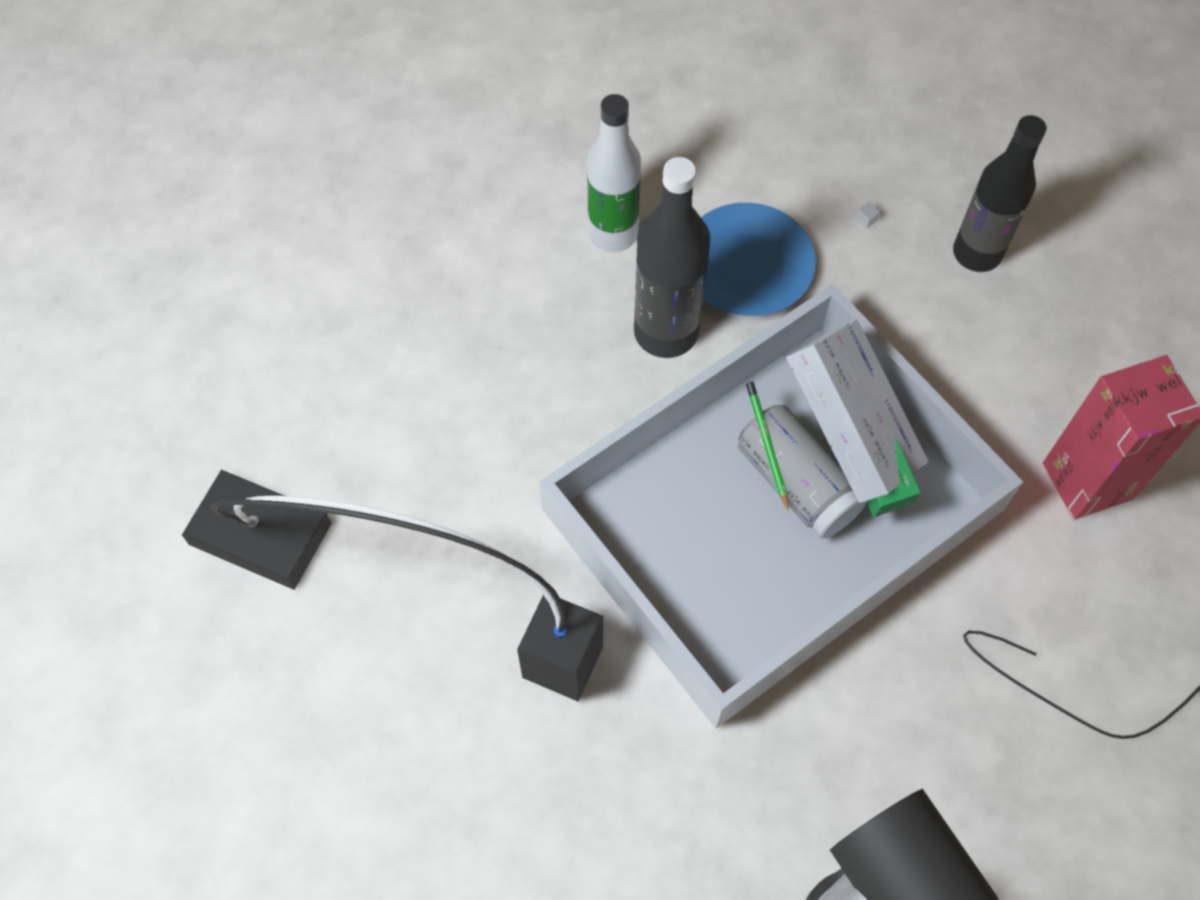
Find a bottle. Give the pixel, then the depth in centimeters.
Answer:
(1000, 200), 151.9 centimeters

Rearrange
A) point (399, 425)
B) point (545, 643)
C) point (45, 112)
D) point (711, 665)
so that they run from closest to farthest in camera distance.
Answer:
1. point (545, 643)
2. point (711, 665)
3. point (399, 425)
4. point (45, 112)

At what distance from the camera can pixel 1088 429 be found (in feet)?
4.632

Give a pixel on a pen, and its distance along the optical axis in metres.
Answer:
(767, 443), 1.469 metres

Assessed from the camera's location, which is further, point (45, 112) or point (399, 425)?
point (45, 112)

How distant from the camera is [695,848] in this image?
1.360m

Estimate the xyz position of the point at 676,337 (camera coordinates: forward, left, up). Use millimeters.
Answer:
(1553, -85, 125)

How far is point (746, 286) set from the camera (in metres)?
1.630

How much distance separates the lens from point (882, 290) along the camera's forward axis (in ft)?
5.356

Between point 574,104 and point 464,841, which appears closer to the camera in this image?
point 464,841

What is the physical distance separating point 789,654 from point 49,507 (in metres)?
0.808

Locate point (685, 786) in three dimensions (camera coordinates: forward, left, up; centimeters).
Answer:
(138.6, -8.5, -33.3)

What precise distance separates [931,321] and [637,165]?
1.270 feet

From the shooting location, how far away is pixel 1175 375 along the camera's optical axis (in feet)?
4.446

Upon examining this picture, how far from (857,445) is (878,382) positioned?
82 mm

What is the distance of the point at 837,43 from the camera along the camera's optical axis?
5.878 feet

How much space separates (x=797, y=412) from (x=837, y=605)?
0.228 m

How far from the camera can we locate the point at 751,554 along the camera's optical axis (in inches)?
58.58

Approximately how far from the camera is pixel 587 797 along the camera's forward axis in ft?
4.532
